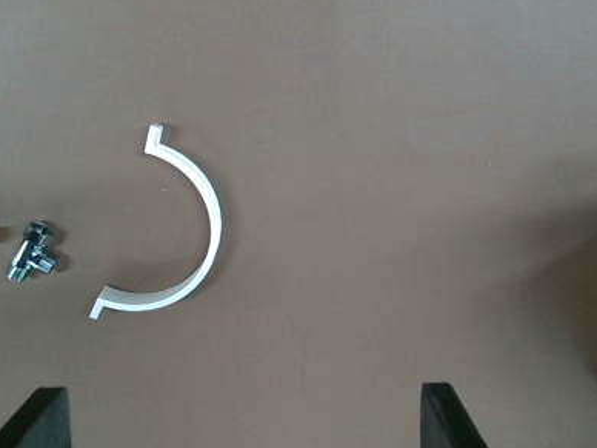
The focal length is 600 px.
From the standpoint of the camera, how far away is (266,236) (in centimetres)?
57.5

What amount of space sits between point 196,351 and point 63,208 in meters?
0.190

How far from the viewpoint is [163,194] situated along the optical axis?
1.841 feet

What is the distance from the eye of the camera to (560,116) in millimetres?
554

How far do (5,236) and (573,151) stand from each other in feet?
1.793

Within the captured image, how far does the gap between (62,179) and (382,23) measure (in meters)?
0.330

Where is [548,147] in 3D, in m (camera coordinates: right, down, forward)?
(0.236, -0.073, 0.562)

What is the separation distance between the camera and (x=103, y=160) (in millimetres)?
551

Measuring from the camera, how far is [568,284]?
59.8 centimetres

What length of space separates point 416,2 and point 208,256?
0.986 ft

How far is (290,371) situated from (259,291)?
9.0 centimetres

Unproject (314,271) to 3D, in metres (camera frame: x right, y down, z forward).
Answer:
(0.015, 0.045, 0.586)

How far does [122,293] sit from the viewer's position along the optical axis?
580 millimetres

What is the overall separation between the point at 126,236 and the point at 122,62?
6.45 inches

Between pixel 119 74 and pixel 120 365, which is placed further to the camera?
pixel 120 365

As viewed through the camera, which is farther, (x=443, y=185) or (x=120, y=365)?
(x=120, y=365)

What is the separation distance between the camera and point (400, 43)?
1.745 ft

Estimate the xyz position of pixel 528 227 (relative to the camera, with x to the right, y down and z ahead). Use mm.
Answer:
(222, 2, 581)

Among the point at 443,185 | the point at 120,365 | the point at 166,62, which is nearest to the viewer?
the point at 166,62

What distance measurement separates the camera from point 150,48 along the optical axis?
52.6cm

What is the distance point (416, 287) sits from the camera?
1.947 feet

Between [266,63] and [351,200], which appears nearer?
[266,63]

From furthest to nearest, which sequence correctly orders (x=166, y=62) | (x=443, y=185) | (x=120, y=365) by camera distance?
(x=120, y=365)
(x=443, y=185)
(x=166, y=62)
